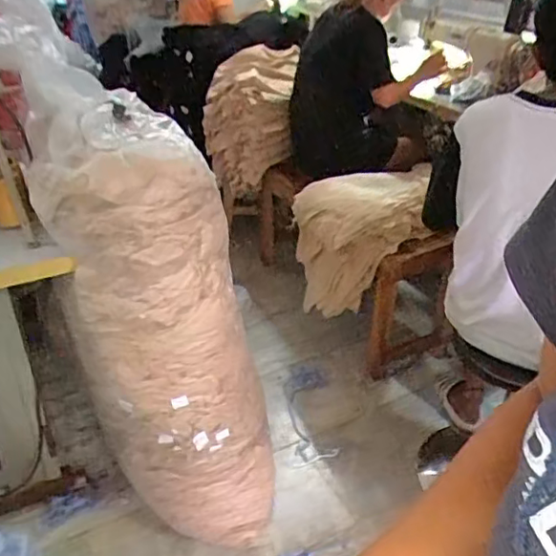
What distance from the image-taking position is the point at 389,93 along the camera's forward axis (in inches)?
68.16

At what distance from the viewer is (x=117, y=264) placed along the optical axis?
1060mm

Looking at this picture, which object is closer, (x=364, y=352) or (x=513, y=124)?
(x=513, y=124)

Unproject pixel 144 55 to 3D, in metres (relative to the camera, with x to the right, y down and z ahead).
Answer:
(-0.599, -0.998, 2.641)

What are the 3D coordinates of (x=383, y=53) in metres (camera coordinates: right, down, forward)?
(0.428, -0.907, 2.365)

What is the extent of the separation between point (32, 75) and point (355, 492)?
1.275m

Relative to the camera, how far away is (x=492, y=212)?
1092 millimetres

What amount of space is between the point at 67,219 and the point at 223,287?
1.072 ft

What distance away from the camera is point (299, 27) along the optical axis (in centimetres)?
242.5

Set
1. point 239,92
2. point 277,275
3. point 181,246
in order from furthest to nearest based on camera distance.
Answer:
point 277,275
point 239,92
point 181,246

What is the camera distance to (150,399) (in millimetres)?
1190

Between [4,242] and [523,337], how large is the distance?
1.031 m

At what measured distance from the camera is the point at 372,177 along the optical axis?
5.795 feet

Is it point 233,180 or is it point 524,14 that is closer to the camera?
point 233,180

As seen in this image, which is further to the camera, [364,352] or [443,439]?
[364,352]

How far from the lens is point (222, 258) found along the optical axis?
1.171 meters

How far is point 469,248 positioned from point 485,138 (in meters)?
0.219

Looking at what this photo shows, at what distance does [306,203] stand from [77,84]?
0.814 metres

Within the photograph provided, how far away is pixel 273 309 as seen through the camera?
82.33 inches

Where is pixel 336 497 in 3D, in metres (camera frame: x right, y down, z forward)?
(0.155, 0.580, 1.531)

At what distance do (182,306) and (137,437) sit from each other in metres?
0.365

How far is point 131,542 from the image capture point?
55.50 inches

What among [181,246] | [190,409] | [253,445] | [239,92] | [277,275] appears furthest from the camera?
[277,275]
